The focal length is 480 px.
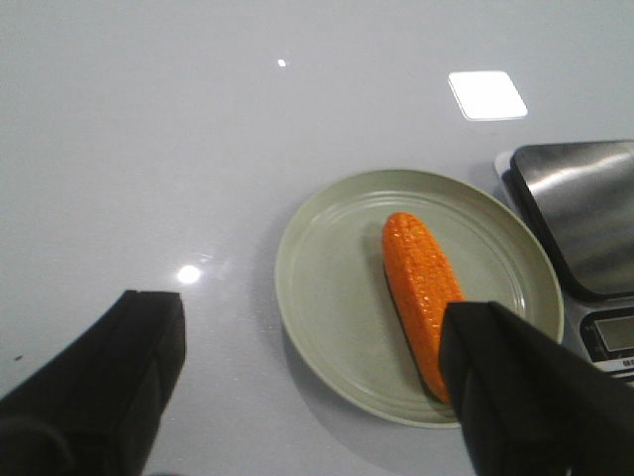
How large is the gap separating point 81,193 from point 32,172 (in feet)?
0.155

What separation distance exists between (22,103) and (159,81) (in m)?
0.119

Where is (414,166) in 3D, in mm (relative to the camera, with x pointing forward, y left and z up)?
(433, -86, 44)

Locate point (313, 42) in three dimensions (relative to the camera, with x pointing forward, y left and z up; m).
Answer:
(0.529, 0.005, 0.188)

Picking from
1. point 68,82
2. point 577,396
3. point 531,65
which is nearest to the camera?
point 577,396

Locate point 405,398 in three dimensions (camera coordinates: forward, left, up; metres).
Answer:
(0.300, -0.054, -0.112)

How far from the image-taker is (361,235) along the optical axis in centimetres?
37.3

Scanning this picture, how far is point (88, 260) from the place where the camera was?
351mm

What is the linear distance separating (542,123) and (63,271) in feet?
1.451

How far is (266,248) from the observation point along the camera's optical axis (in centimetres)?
36.9

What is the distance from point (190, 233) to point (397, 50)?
0.314 metres

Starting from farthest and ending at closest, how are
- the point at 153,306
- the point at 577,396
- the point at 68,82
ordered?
the point at 68,82 > the point at 153,306 > the point at 577,396

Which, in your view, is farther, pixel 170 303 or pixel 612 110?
pixel 612 110

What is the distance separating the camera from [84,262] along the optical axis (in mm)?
350

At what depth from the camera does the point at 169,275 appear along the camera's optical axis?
13.76 inches

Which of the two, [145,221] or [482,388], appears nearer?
[482,388]

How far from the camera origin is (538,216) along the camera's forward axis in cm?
36.7

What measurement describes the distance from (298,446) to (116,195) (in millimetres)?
233

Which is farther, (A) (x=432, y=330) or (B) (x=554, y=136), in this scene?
(B) (x=554, y=136)

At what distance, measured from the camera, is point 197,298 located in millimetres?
340

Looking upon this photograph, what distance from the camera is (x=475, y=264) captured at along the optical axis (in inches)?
14.57

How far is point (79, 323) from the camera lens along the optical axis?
0.323 metres
